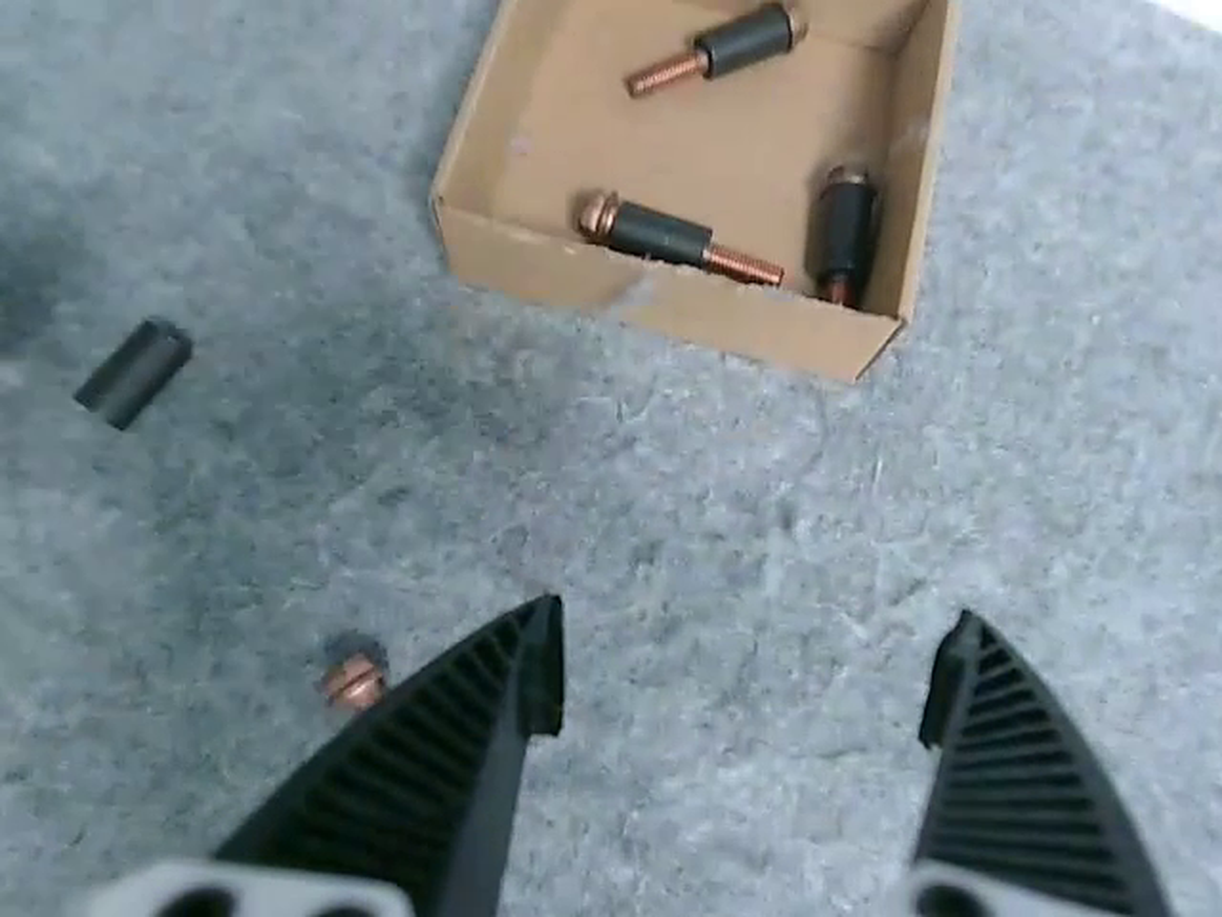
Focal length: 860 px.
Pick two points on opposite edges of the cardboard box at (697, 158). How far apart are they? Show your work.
Actual span ≈ 15.1 cm
Endpoints: (457, 121), (930, 194)
Span in pixels = √((930 - 457)² + (194 - 121)²) = 479 px
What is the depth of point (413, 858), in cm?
8.1
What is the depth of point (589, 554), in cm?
28.0
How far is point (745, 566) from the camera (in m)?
0.283
